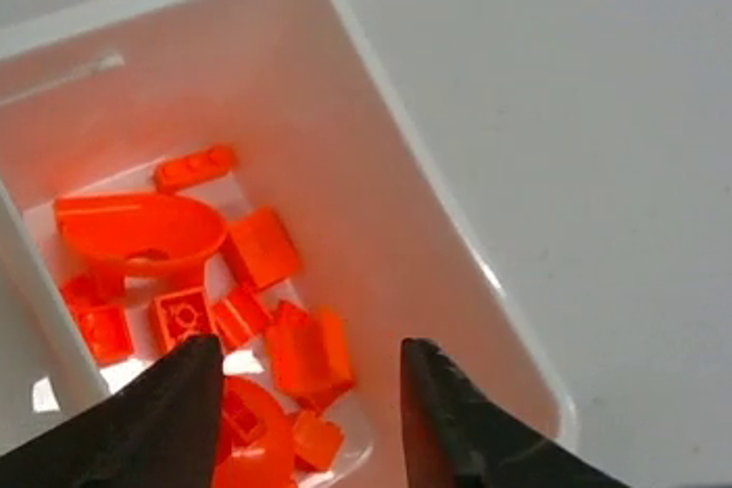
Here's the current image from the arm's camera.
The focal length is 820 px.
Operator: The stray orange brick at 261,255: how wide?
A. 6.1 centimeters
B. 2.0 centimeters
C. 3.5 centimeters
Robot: B
